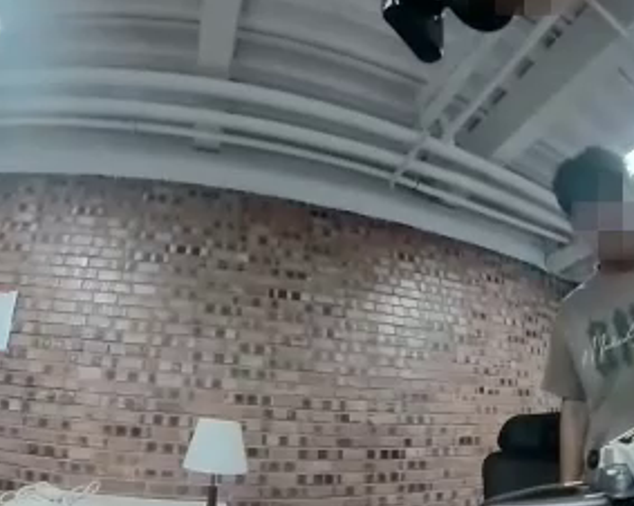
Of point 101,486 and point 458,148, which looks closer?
point 101,486

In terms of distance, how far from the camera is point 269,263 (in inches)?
69.53

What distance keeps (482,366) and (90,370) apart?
2187 millimetres

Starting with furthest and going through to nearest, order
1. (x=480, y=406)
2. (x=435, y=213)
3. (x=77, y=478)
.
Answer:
1. (x=435, y=213)
2. (x=480, y=406)
3. (x=77, y=478)

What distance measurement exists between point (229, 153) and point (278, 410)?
1.51 meters

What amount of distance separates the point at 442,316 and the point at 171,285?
1.56 m

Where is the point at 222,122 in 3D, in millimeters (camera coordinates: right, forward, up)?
(-449, 1666, 671)

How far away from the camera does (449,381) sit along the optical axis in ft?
5.93

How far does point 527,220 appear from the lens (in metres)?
2.48

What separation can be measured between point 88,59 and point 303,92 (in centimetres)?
126.7

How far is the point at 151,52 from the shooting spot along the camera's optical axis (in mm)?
1718

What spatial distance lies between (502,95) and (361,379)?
1948 millimetres

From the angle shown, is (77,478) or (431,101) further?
(431,101)

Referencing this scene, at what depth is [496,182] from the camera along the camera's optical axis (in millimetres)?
2194

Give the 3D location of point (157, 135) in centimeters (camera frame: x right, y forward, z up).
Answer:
(-92.7, 193.5, 75.3)

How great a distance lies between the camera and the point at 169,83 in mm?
1473

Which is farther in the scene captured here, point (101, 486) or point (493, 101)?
point (493, 101)

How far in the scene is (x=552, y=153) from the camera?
94.14 inches

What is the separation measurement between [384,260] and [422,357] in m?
0.60

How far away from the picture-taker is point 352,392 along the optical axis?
157.7 cm

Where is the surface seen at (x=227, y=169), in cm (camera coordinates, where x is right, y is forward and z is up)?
(-50.8, 196.5, 50.5)

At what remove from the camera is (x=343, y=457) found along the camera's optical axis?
55.26 inches

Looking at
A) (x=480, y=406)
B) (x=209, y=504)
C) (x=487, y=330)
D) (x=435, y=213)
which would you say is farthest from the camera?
(x=435, y=213)
